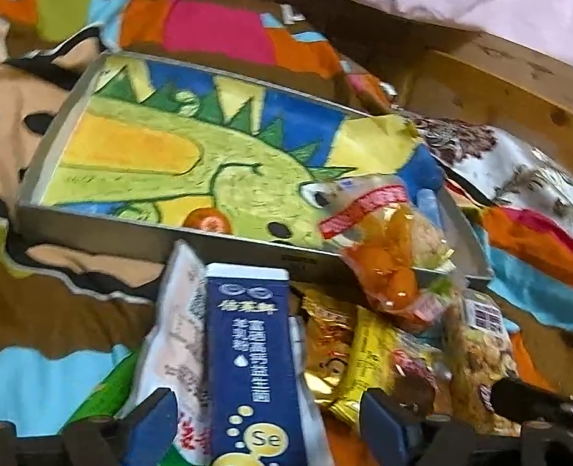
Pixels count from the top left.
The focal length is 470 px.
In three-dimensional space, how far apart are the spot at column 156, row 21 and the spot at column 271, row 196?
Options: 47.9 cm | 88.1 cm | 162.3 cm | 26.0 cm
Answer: 26.0 cm
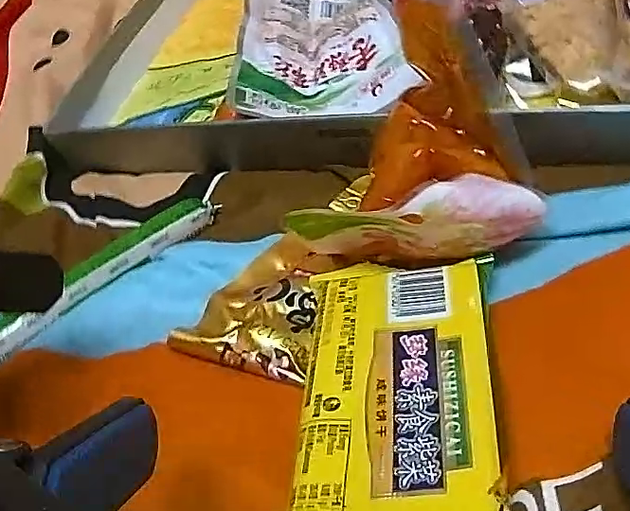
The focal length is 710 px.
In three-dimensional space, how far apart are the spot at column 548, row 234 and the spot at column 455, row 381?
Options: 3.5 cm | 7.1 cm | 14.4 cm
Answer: 7.1 cm
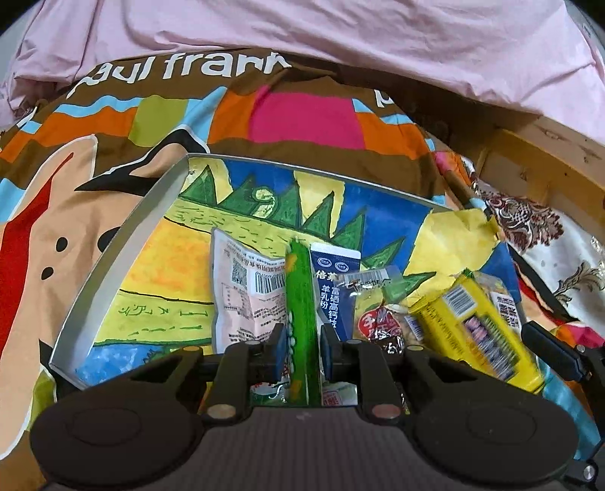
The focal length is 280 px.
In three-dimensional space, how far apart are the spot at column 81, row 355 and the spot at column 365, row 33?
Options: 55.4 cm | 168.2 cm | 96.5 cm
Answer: 55.4 cm
